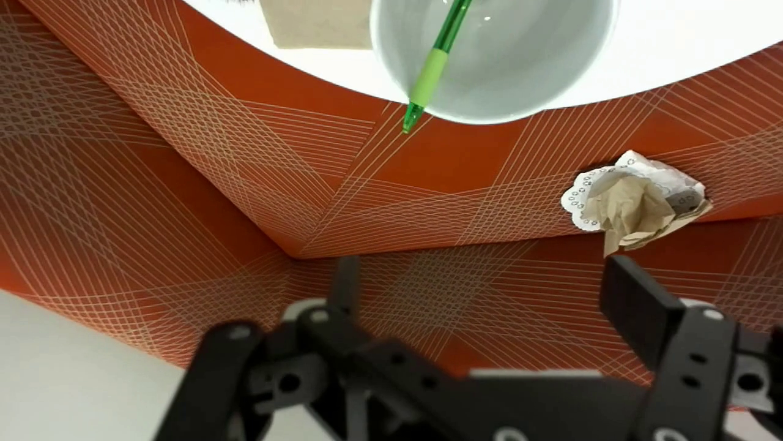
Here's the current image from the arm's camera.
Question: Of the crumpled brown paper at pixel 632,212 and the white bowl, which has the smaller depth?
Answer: white bowl

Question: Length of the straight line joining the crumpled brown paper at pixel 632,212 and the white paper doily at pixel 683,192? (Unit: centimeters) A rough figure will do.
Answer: 10

